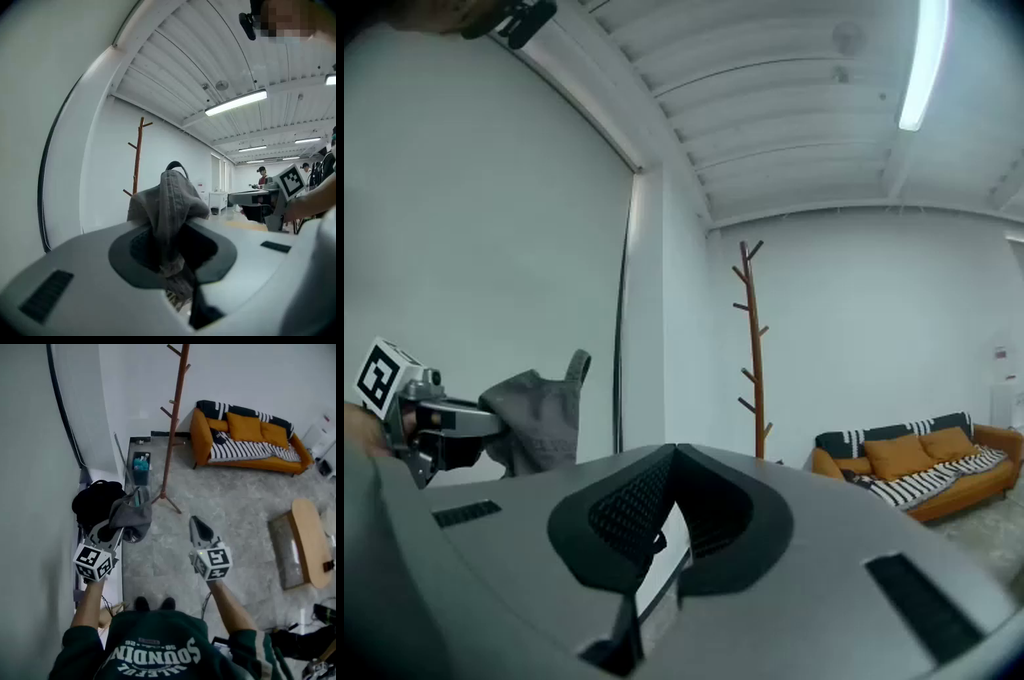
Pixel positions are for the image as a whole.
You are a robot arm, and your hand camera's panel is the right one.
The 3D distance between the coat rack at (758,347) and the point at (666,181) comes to 113.2 centimeters.
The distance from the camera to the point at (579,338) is 76.3 centimeters.
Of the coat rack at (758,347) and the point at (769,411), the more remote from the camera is the point at (769,411).
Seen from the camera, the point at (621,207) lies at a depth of 101.2 centimeters.
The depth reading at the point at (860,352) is 129.6 centimeters.
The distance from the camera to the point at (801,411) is 144.2 centimeters.
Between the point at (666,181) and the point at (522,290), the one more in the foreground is the point at (522,290).
